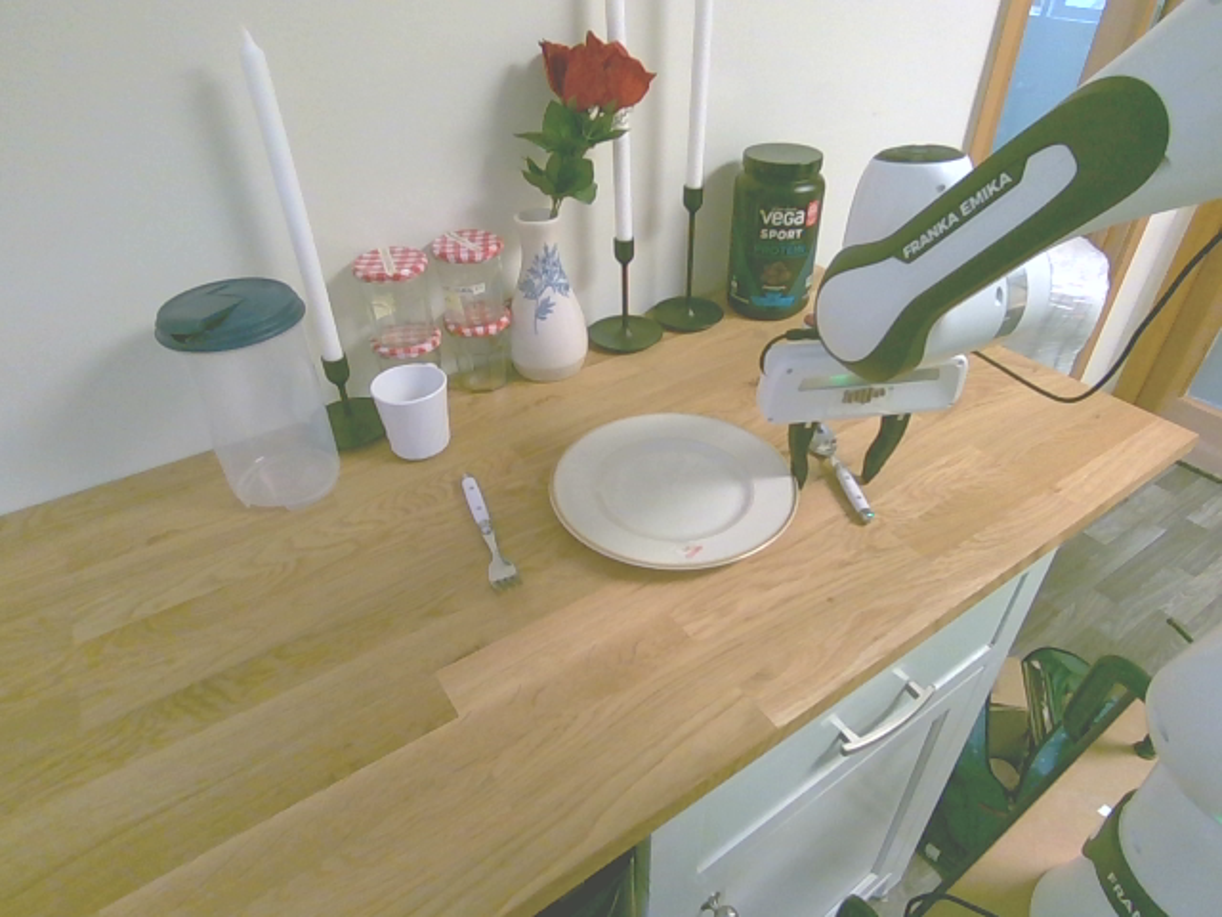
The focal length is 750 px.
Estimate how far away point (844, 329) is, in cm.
53.6
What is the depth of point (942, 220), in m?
0.460
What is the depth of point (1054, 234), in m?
0.411
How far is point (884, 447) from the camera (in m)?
0.780
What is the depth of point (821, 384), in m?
0.712
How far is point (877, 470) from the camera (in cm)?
80.0
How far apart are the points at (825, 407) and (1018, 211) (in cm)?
31.9
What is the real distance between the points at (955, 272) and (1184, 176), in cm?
11.8
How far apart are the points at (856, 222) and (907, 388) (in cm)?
18.6
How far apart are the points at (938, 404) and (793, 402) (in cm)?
15.0
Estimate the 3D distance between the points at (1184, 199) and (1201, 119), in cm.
4.6
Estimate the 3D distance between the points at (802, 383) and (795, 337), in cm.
4.6
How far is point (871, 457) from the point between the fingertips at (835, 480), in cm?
4.5
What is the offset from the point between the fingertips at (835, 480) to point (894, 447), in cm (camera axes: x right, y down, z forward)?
5.1, -3.5, -3.5
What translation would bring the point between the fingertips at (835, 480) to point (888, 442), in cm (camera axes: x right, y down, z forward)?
4.3, -4.1, -4.1
